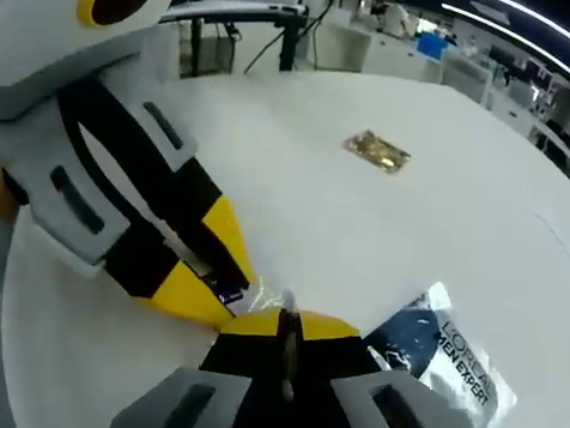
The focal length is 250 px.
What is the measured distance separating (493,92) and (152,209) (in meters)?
2.390

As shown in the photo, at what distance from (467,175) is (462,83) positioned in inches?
64.76

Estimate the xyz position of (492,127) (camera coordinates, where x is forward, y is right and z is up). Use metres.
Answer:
(0.484, 0.560, 0.223)

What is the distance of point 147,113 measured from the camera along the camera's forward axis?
0.303ft

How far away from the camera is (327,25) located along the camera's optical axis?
2561 millimetres

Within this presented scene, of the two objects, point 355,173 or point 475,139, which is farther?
point 475,139

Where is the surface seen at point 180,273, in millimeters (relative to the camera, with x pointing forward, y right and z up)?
(89, -40, -23)

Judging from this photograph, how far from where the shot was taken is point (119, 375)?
87 millimetres

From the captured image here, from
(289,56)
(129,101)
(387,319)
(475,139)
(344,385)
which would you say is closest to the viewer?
(344,385)

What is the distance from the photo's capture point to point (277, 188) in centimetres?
19.6

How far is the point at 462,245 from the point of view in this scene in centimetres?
17.7

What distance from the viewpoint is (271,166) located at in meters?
0.217

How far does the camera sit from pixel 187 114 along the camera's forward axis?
0.891ft

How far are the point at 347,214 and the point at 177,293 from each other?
13.6 cm

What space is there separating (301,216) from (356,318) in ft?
0.265

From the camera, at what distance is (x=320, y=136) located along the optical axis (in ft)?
0.876

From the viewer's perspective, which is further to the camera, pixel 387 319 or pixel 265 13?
pixel 265 13

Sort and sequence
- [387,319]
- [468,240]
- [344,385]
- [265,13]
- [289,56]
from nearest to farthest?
[344,385], [387,319], [468,240], [265,13], [289,56]

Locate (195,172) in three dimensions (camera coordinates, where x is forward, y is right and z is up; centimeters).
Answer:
(11.1, -4.1, 1.9)

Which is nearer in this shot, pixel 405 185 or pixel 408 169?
pixel 405 185

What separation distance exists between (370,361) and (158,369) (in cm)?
9.7

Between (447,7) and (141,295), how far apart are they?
19.706 feet

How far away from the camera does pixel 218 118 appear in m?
0.271
